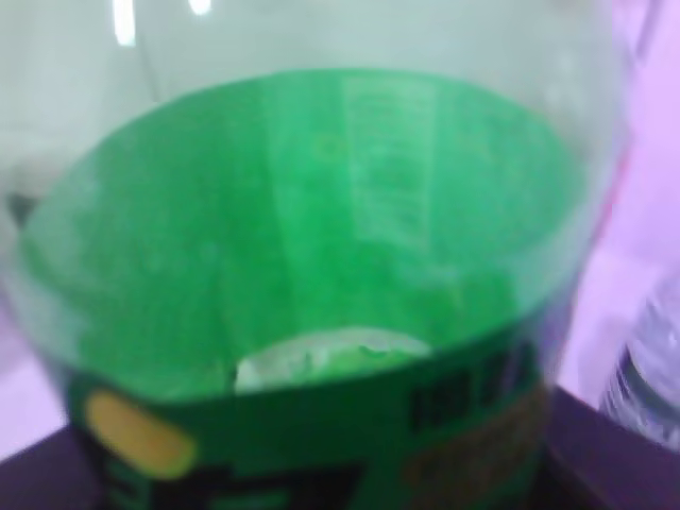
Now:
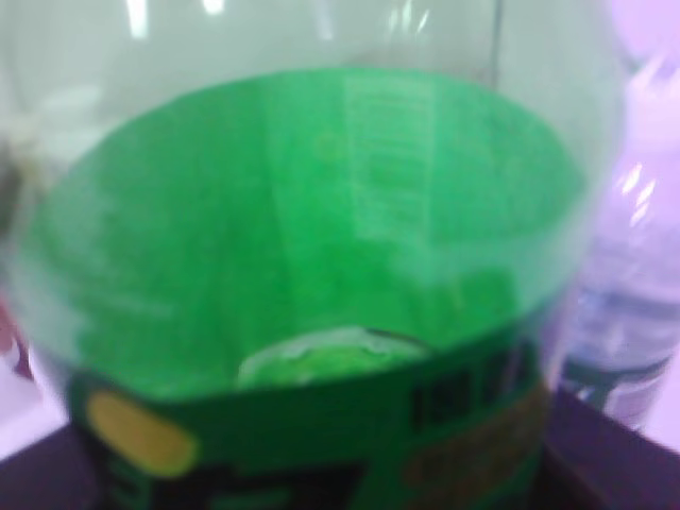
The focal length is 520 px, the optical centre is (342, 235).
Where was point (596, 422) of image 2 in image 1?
on the gripper
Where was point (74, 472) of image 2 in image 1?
on the gripper
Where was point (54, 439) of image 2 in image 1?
on the gripper
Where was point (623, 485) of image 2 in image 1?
on the gripper
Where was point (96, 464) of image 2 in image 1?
on the gripper
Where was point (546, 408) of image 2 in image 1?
on the gripper
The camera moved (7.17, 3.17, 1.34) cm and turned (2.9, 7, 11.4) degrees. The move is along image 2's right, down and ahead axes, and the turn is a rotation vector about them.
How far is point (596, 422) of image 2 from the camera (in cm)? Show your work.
In image 1: it moves with the camera, so can't triangulate
Depth by eye ≈ 7.3 cm
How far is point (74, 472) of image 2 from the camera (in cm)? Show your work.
In image 1: it moves with the camera, so can't triangulate
Depth by eye ≈ 6.3 cm
